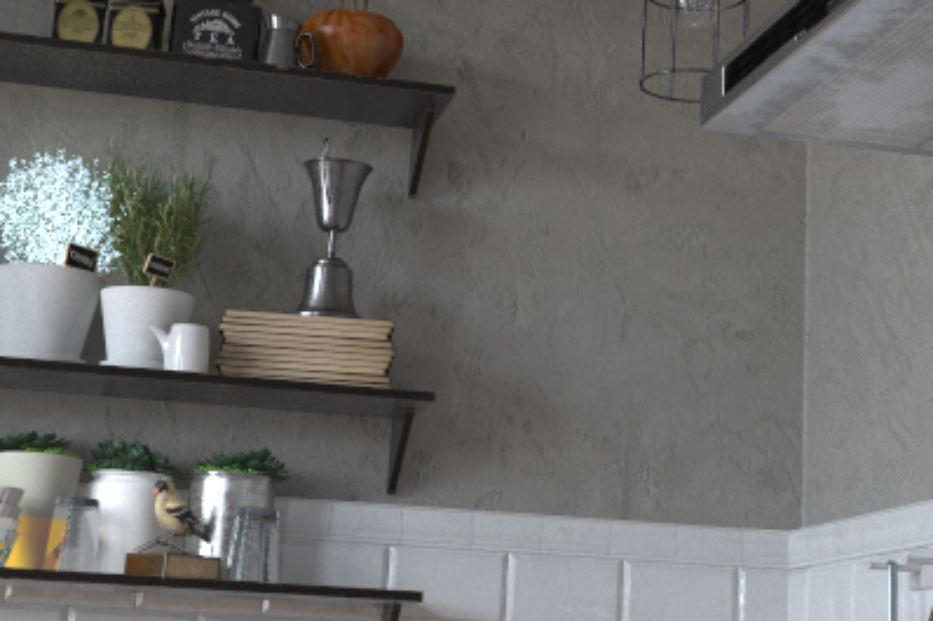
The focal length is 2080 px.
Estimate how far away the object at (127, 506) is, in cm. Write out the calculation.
Endpoints: (119, 439), (119, 573)
Real span ≈ 20.2 cm
Apparent span = 573 - 439 = 134 px
Depth = focal length * real span / apparent span = 2080 * 20.2 / 134 = 313.6 cm
